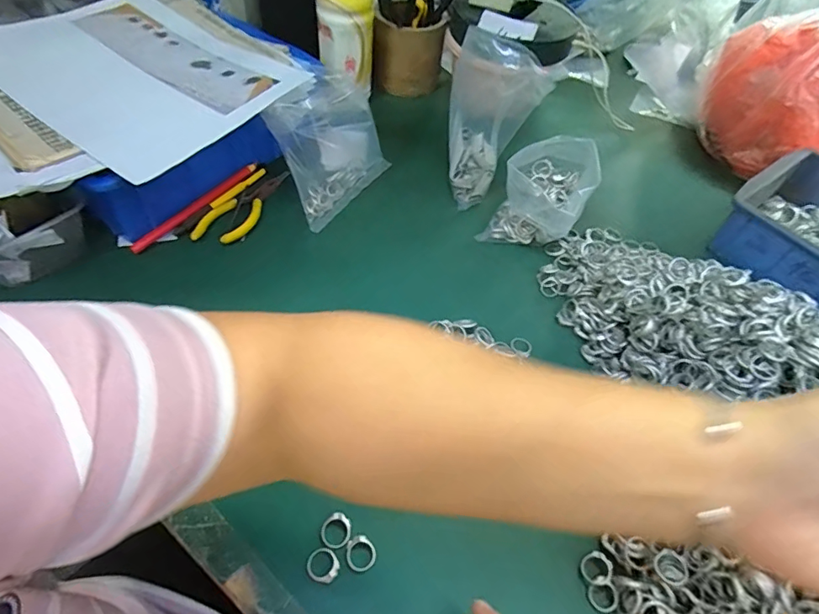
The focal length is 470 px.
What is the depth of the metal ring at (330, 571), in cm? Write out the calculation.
Edge pixels: (323, 547), (323, 584)
True size ≈ 2.5 cm
Apparent size = 584 − 547 = 37 px
Distance = focal length × true size / apparent size = 470 × 2.5 / 37 = 31.8 cm
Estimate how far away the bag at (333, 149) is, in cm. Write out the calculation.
Edge pixels: (307, 66), (361, 192)
True size ≈ 14.7 cm
Apparent size = √((361 − 307)² + (192 − 66)²) = 137 px
Distance = focal length × true size / apparent size = 470 × 14.7 / 137 = 50.4 cm
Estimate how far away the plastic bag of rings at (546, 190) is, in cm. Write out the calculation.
Edge pixels: (476, 238), (595, 142)
True size ≈ 16.2 cm
Apparent size = √((595 − 476)² + (238 − 142)²) = 153 px
Distance = focal length × true size / apparent size = 470 × 16.2 / 153 = 49.8 cm
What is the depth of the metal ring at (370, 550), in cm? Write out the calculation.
Edge pixels: (361, 534), (361, 573)
True size ≈ 2.6 cm
Apparent size = 573 − 534 = 39 px
Distance = focal length × true size / apparent size = 470 × 2.6 / 39 = 31.3 cm
